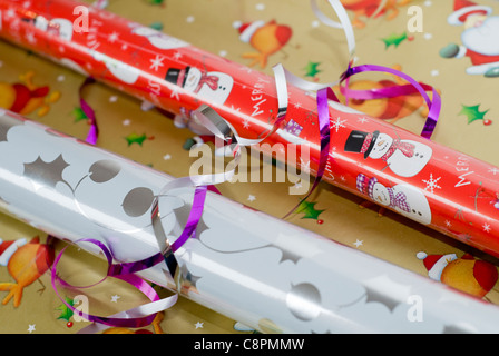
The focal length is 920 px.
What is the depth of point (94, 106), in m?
0.46
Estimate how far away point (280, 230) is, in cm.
36.5
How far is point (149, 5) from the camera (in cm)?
49.2
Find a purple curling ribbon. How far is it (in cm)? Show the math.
Location: (127, 277)
Endpoints: (51, 268), (172, 305)
Apparent size = sqrt((172 - 51)**2 + (305 - 268)**2) = 127 px
Actual size ~ 5.2 cm
Depth = focal length * actual size / apparent size = 920 * 5.2 / 127 = 37.7 cm
